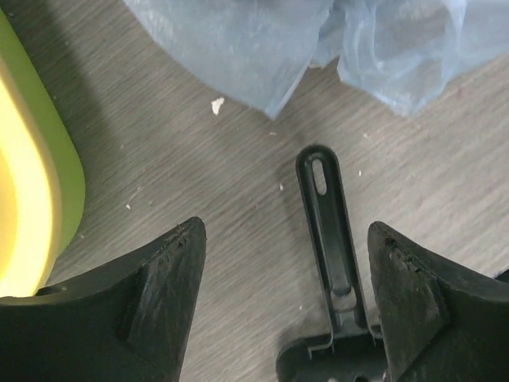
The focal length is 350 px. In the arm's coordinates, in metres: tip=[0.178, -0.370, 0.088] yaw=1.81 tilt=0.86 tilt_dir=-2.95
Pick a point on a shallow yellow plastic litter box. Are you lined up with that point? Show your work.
Shallow yellow plastic litter box: at (12, 167)
Going straight down, the gripper lands at: (280, 214)
Offset right in the image ≈ -0.103 m
Offset up in the image ≈ 0.025 m
Image right, in the arm's axes = (cos(yaw), sin(yaw)) = (cos(1.81), sin(1.81)) = (-0.237, 0.972)
Image up, in the arm's axes = (-sin(yaw), cos(yaw)) = (-0.972, -0.237)
Move = offset right × image right + offset up × image up = -0.103 × (-0.237, 0.972) + 0.025 × (-0.972, -0.237) = (0.000, -0.106) m
New position = tip + move = (0.178, -0.370) + (0.000, -0.106) = (0.178, -0.476) m
Length of the move = √(0.000² + (-0.106)²) = 0.106 m
Lined up (within 0.02 m)? 0.106 ≥ 0.02, so no
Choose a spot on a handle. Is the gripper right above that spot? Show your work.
Handle: at (326, 206)
Going straight down, the gripper lands at: (280, 214)
Offset right in the image ≈ 0.024 m
Offset up in the image ≈ 0.006 m
Image right, in the arm's axes = (cos(yaw), sin(yaw)) = (cos(1.81), sin(1.81)) = (-0.237, 0.972)
Image up, in the arm's axes = (-sin(yaw), cos(yaw)) = (-0.972, -0.237)
Move = offset right × image right + offset up × image up = 0.024 × (-0.237, 0.972) + 0.006 × (-0.972, -0.237) = (-0.012, 0.022) m
New position = tip + move = (0.178, -0.370) + (-0.012, 0.022) = (0.166, -0.348) m
Length of the move = √((-0.012)² + 0.022²) = 0.025 m
Lined up (within 0.02 m)? 0.025 ≥ 0.02, so no
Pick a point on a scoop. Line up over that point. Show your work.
Scoop: at (338, 357)
Going straight down, the gripper lands at: (280, 214)
Offset right in the image ≈ 0.032 m
Offset up in the image ≈ -0.080 m
Image right, in the arm's axes = (cos(yaw), sin(yaw)) = (cos(1.81), sin(1.81)) = (-0.237, 0.972)
Image up, in the arm's axes = (-sin(yaw), cos(yaw)) = (-0.972, -0.237)
Move = offset right × image right + offset up × image up = 0.032 × (-0.237, 0.972) + (-0.080) × (-0.972, -0.237) = (0.070, 0.050) m
New position = tip + move = (0.178, -0.370) + (0.070, 0.050) = (0.248, -0.320) m
Length of the move = √(0.070² + 0.050²) = 0.086 m
Lined up before moving (within 0.02 m)? 0.086 ≥ 0.02, so no
